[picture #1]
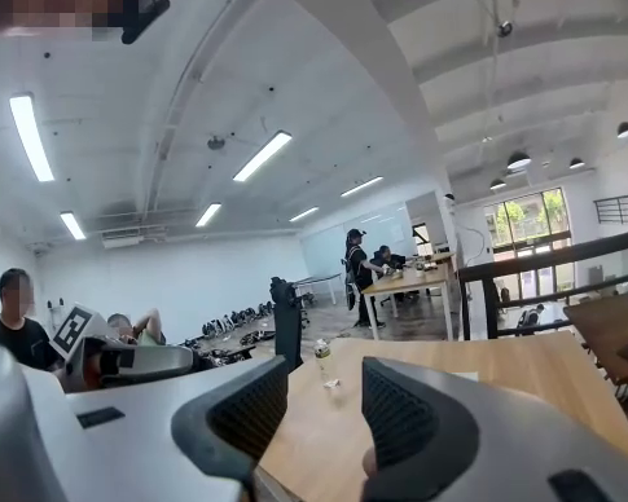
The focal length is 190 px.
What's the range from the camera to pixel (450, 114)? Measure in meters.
3.04 m

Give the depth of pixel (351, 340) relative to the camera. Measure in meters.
1.06 m

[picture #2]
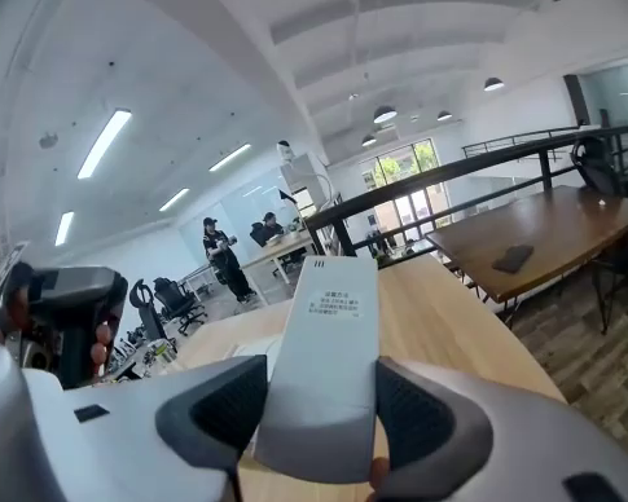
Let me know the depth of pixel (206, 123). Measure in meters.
3.55 m

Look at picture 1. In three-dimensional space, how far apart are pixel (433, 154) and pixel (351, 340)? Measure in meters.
2.30 m

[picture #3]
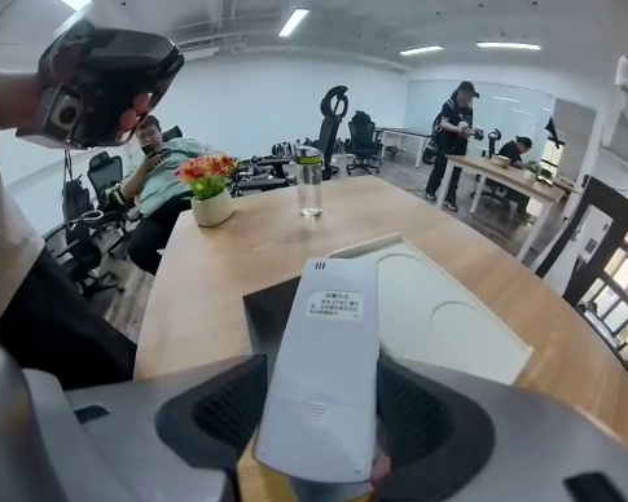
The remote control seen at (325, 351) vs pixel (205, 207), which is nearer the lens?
The remote control seen at (325, 351)

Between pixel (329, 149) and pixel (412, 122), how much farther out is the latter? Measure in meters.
3.64 m

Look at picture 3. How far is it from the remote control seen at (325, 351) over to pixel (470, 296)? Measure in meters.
0.21 m

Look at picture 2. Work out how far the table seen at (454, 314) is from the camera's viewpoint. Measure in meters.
0.37 m

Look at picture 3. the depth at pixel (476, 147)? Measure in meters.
3.34 m

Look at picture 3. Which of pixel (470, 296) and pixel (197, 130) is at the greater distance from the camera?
Pixel (197, 130)

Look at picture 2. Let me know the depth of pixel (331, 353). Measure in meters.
0.09 m

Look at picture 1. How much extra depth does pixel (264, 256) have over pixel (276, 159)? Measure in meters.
2.36 m

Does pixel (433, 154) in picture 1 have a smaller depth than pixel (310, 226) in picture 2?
Nope

